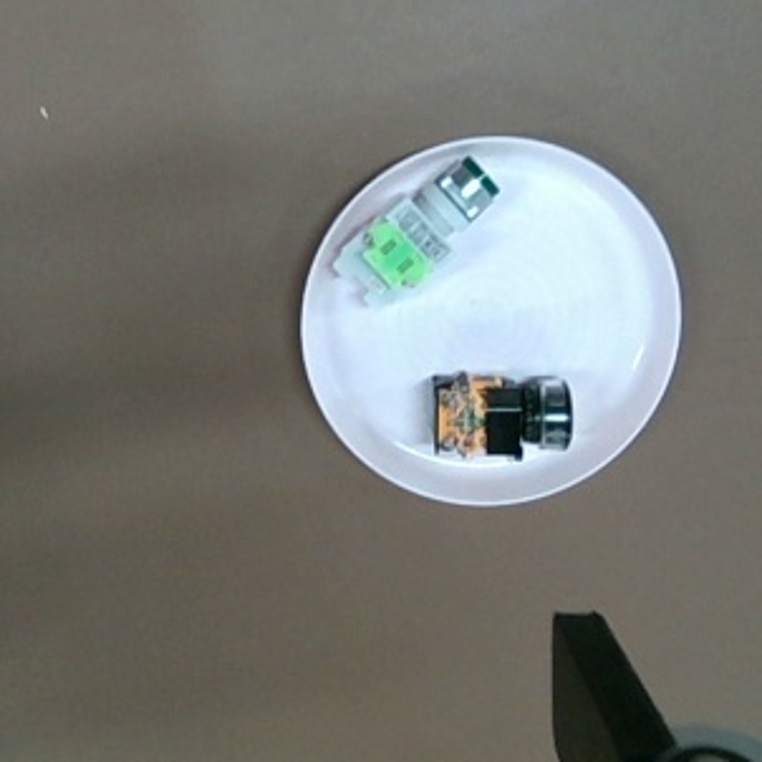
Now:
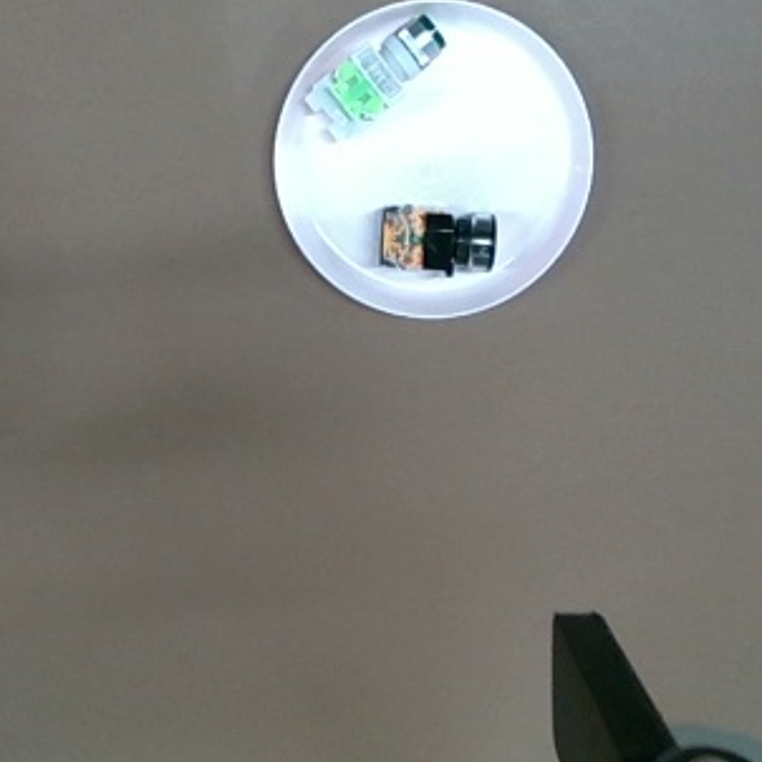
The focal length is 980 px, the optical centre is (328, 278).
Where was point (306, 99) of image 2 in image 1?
[335, 265]
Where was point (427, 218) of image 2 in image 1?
[488, 395]
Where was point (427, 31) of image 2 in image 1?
[475, 178]
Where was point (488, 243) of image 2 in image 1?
[563, 419]
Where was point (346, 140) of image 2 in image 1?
[385, 307]
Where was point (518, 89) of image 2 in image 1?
[585, 231]
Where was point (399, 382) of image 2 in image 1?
[462, 569]
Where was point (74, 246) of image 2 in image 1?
[70, 443]
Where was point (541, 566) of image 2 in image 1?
out of view
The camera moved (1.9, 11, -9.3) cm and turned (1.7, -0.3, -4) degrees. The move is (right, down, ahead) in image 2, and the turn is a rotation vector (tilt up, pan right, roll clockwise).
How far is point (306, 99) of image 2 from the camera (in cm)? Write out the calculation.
Same point in image 1: (335, 265)
Lens distortion: small
With the camera's turn undone = (335, 265) rotated by (-1.7, 0.3, 4) degrees = (340, 295)
Shift in y = 295 − 99 = 196 px
Pixels from centre = 295 − 278 = 17 px
Depth = (focal length × move down − pixels from centre × move ahead) ÷ shift = (980 × 11 − 17 × (-9.3)) ÷ 196 = (10780 − (-158.1)) ÷ 196 = 10938.1 ÷ 196 = 55.8 cm
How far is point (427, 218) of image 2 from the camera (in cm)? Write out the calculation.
Same point in image 1: (488, 395)
Lens distortion: small
With the camera's turn undone = (488, 395) rotated by (-1.7, 0.3, 4) degrees = (484, 436)
Shift in y = 436 − 218 = 218 px
Pixels from centre = 436 − 278 = 158 px
Depth = (focal length × move down − pixels from centre × move ahead) ÷ shift = (980 × 11 − 158 × (-9.3)) ÷ 218 = (10780 − (-1469.4)) ÷ 218 = 12249.4 ÷ 218 = 56.2 cm
